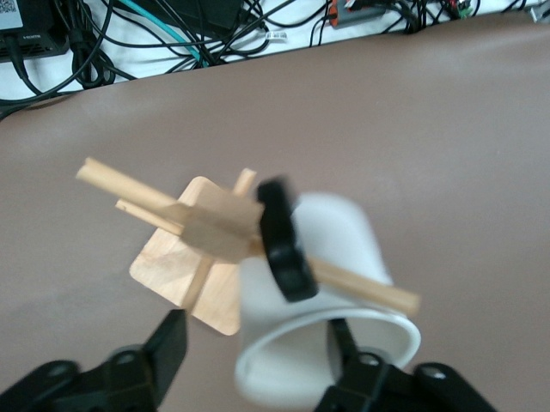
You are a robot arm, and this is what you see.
Operator: From the camera, how far is the cup located at <334, 236>, in cm?
Robot: Approximately 17.6 cm
Operator: How much greater is the camera distance to point <58, 39> than to the peg located at <364, 289>, in cm?
Robot: Approximately 30.5 cm
Operator: How far back from the lens is point <522, 301>, in cm?
Robot: Approximately 53.5 cm
Operator: Need to know if point <177, 150> is further from the camera than point <344, 366>.
Robot: Yep
Operator: distance from camera to point <392, 242>, in cm?
Robot: Approximately 50.7 cm
Operator: From this vantage point, how far off is point <6, 219>, in cm?
Robot: Approximately 41.6 cm
Operator: Estimate the real-world distance between the cup located at <334, 236> and the peg located at <364, 289>. Give it in cm.
Robot: Approximately 3.9 cm
Operator: Estimate the true distance between point <392, 242> and point <177, 150>. Give it in cm.
Robot: Approximately 34.5 cm
